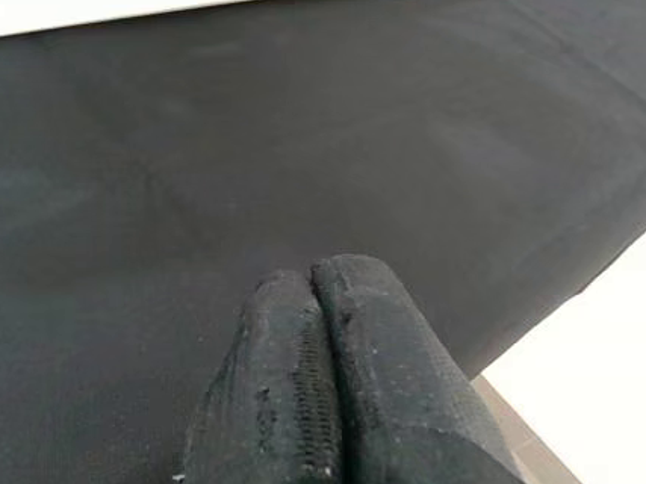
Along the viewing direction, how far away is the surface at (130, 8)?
21.4 centimetres
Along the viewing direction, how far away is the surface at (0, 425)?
12.8 centimetres
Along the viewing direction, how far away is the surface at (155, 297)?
16.1 centimetres
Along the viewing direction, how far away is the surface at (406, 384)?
6.0 centimetres
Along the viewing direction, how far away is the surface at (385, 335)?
6.7 centimetres
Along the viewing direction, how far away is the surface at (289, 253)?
15.5 centimetres
